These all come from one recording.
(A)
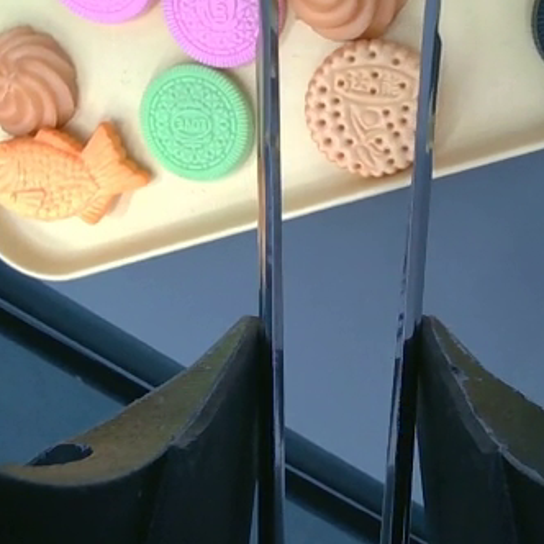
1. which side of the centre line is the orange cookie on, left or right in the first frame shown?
Right.
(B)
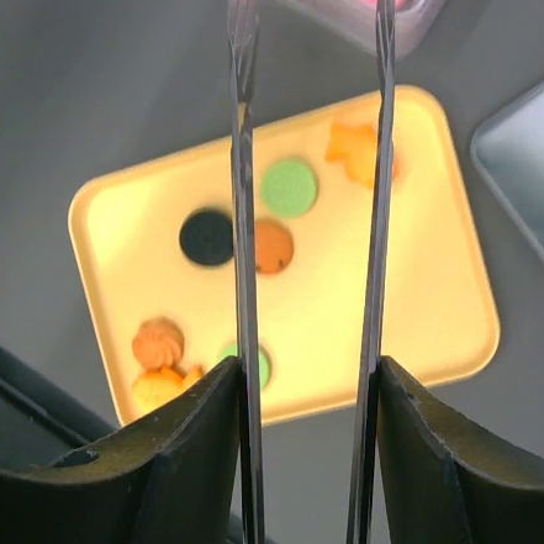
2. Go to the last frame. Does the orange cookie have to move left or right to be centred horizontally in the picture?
Right.
